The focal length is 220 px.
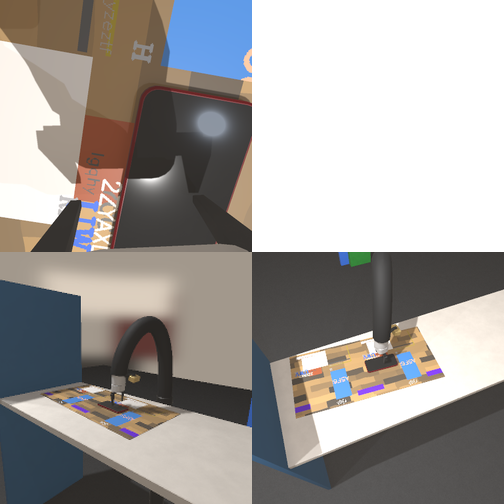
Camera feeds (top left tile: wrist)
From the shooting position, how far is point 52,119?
139 mm

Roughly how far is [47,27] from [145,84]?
2.65 inches

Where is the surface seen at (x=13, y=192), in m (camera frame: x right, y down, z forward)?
(-0.081, 0.048, 0.151)

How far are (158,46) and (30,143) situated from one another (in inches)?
4.08

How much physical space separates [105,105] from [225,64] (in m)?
0.078

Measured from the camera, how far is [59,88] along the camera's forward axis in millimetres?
134

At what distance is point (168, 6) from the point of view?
0.412ft

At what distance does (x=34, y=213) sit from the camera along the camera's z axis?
15.6cm

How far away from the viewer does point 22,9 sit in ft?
0.403

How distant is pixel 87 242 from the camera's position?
163 mm

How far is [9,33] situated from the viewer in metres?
0.126

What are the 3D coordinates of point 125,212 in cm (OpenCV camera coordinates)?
(0.0, 5.9, 14.8)

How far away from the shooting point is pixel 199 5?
126mm

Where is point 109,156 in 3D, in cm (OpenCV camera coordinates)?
(-1.1, 2.1, 14.7)

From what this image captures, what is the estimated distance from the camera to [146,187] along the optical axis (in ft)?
0.473
